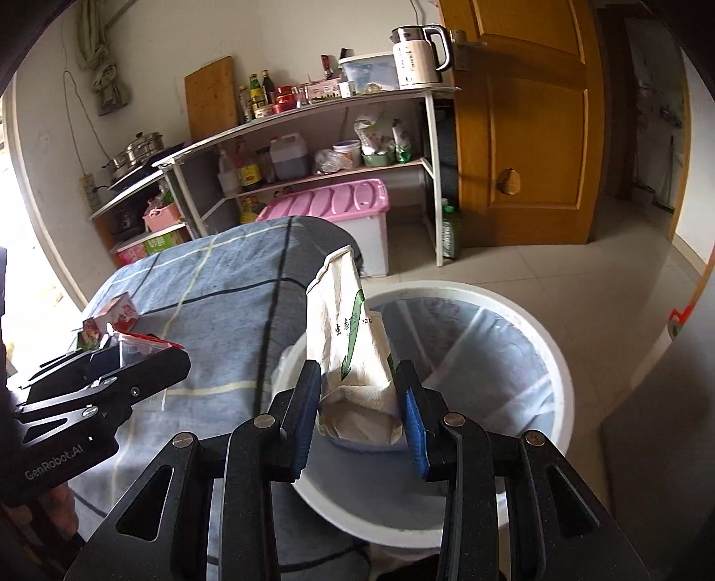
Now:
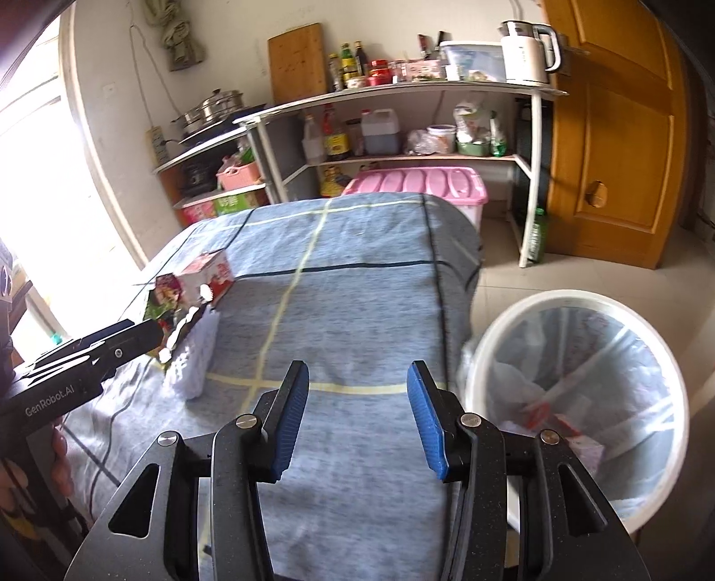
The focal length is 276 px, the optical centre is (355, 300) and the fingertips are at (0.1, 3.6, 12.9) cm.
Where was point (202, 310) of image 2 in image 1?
[107, 344]
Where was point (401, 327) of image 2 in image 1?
[234, 339]
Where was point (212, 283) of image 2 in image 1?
[118, 322]
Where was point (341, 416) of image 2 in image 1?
[187, 412]
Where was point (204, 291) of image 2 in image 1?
[109, 328]
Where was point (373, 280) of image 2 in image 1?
[227, 303]
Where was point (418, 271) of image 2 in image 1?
[262, 290]
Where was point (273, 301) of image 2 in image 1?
[159, 331]
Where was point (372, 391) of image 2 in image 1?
[209, 392]
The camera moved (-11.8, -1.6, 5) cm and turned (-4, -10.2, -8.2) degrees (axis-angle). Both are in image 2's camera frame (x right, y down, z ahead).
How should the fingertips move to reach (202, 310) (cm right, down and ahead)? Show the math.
In image 1: (107, 344)
Lens distortion: too large to triangulate
Estimated depth ~ 24.8 cm
Right of the camera ~ -15.5 cm
Down from the camera ~ 1.0 cm
From the fingertips = (right, down, depth) - fingertips = (-15.5, 1.0, 24.8) - (0.1, 3.6, 12.9) = (-15.6, -2.6, 11.9) cm
Is that point where the fingertips would close? no
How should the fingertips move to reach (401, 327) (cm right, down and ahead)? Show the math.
In image 1: (234, 339)
Lens distortion: too large to triangulate
Estimated depth ~ 23.4 cm
Right of the camera = (x - centre x) * depth / focal length = (401 - 355) * 23.4 / 276 = 3.9 cm
Down from the camera = (y - centre y) * depth / focal length = (327 - 300) * 23.4 / 276 = 2.3 cm
From the fingertips = (right, down, depth) - fingertips = (3.9, 2.3, 23.4) - (0.1, 3.6, 12.9) = (3.8, -1.3, 10.5) cm
Is that point where the fingertips would close? no
